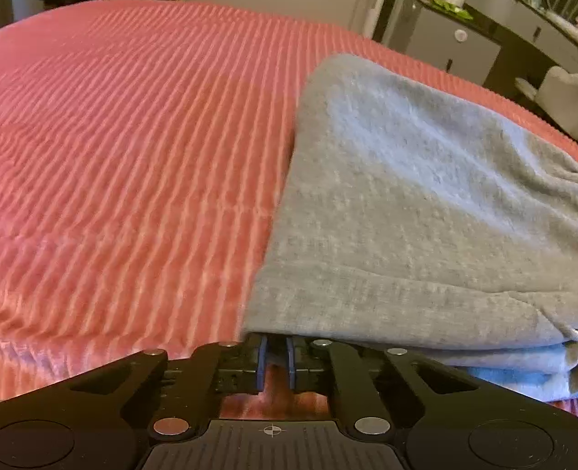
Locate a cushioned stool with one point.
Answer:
[575, 104]

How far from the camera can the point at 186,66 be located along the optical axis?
333 millimetres

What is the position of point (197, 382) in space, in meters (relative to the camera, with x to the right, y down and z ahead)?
(-0.023, 0.038, 0.081)

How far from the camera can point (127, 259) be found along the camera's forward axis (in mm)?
178

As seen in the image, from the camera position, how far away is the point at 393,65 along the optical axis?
1.502ft

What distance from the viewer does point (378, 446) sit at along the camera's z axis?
0.188 feet

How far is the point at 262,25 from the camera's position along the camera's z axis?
1.513 feet

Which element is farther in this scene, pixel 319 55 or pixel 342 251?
pixel 319 55

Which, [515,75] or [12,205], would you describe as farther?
[515,75]

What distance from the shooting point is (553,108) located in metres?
1.051

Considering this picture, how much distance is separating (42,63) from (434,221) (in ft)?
1.515

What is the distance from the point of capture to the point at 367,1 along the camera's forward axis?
4.534 ft

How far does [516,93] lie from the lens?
1246 mm

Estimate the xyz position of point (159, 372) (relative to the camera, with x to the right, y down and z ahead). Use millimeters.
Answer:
(-36, 39, 86)

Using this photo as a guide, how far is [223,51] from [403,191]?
1.006 ft

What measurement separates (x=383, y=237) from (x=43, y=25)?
64.3 centimetres

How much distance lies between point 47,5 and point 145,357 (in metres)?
2.008

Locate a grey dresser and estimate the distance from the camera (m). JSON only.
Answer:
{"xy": [452, 41], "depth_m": 1.132}

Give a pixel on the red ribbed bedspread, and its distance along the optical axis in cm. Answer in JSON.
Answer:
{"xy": [97, 162], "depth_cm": 22.0}
